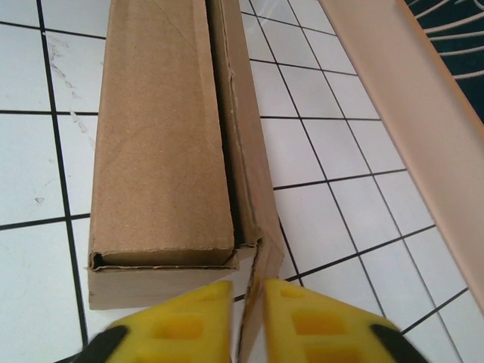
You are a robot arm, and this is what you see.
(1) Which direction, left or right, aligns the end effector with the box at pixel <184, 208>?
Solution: Left.
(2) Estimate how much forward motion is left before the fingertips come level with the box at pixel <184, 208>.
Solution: ~4.0 cm.
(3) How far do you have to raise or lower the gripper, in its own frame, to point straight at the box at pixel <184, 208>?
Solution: Up: 0.7 cm.
